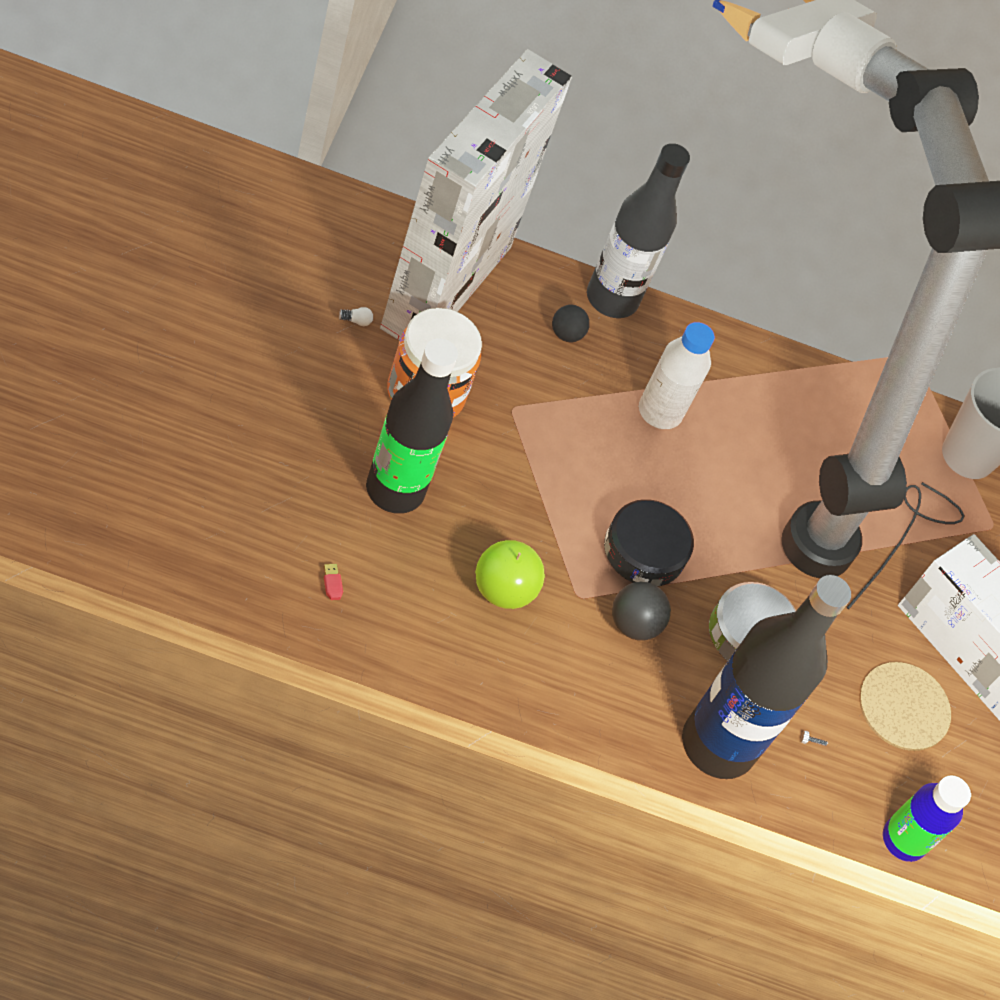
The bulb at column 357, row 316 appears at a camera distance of 201 centimeters.
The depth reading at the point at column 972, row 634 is 192 centimeters.
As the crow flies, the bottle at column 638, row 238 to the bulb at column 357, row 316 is 30 centimeters.
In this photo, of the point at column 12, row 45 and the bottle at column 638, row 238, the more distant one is the point at column 12, row 45.
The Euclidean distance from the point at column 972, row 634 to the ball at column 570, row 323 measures 52 centimeters.
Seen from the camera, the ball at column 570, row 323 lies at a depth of 204 centimeters.
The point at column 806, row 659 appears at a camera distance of 167 centimeters.
